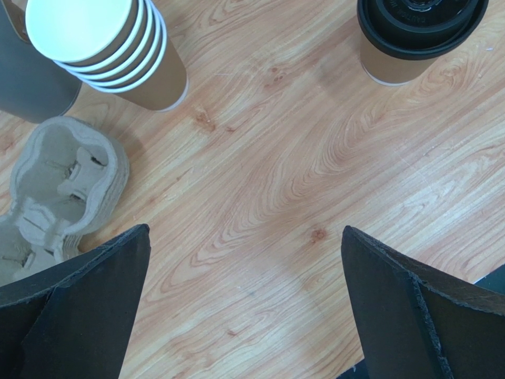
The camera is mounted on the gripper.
(1) Distance the end effector must still advance to draw level with the cup at [79, 29] in cm? Digits only.
Solution: 15.2
(2) Exercise: find the lateral displacement from the fingertips to the cup at [79, 29]. (in cm)
Solution: left by 11.5
